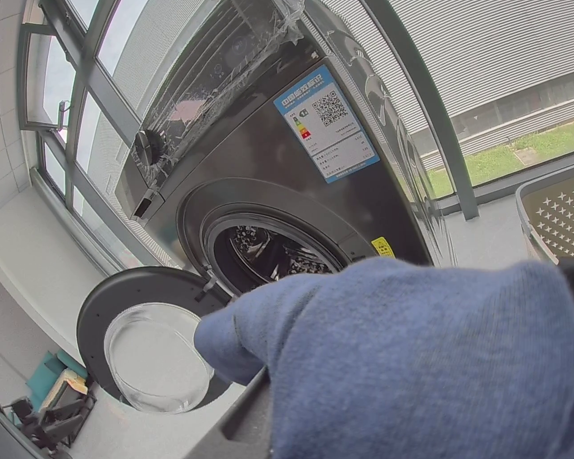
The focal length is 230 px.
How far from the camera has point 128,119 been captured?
4.289ft

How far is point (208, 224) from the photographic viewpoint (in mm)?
434

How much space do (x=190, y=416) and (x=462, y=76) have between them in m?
1.90

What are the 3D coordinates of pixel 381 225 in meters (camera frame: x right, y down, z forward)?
(0.116, -0.005, 0.269)

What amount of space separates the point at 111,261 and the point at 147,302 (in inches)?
147.30

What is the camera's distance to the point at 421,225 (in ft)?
0.85

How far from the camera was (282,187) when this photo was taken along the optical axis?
29.7 cm

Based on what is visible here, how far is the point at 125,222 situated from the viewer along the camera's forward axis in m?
2.39

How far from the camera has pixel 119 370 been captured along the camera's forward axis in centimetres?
46.6

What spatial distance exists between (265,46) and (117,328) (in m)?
0.64

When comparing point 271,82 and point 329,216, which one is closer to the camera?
point 271,82

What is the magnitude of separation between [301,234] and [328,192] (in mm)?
93

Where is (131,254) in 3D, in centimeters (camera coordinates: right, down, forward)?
(-196.7, 30.1, 264.1)

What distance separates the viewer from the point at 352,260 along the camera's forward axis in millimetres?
338

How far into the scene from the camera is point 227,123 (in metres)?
0.27

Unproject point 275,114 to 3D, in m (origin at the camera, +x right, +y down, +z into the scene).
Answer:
(-0.014, -0.124, 0.236)

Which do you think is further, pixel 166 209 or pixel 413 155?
pixel 166 209

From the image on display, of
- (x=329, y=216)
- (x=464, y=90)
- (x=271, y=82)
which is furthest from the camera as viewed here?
(x=464, y=90)

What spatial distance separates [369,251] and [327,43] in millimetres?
257

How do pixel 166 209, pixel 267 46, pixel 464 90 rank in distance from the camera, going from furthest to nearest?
pixel 464 90 > pixel 166 209 > pixel 267 46

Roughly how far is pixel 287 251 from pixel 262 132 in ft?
1.87

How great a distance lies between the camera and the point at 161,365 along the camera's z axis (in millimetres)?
502

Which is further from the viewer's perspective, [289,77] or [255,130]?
[255,130]
